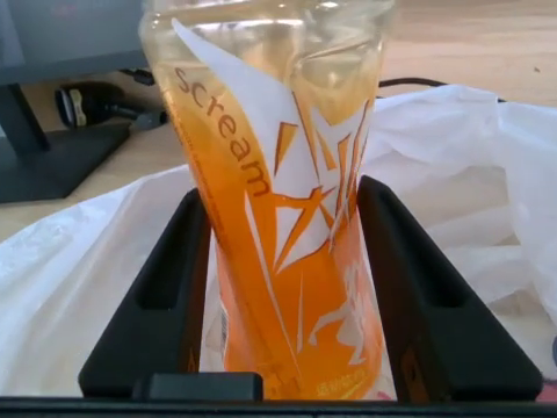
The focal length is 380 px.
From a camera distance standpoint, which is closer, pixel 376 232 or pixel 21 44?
pixel 376 232

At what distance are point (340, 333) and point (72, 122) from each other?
54.1 cm

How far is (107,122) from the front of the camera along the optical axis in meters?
0.537

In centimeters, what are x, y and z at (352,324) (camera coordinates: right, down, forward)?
(2.3, 3.6, 12.1)

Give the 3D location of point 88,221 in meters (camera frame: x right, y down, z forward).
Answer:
(-0.077, 0.005, 0.152)

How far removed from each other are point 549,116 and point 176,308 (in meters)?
0.182

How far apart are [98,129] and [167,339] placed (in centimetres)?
48.7

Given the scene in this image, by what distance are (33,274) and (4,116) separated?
0.385 meters

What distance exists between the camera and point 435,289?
0.088 meters

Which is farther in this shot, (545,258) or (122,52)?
(122,52)

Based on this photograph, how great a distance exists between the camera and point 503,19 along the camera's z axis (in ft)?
1.149

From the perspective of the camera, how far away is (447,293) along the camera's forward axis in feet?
0.283

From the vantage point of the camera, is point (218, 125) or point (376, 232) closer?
point (218, 125)

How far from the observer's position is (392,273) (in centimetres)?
9.7

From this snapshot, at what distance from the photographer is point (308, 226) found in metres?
0.105

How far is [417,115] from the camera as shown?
201mm

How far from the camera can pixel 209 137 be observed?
0.095 m

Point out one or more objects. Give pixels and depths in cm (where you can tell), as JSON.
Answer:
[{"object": "white bag", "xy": [493, 197]}, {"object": "upright orange bottle", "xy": [279, 173], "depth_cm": 9.7}]
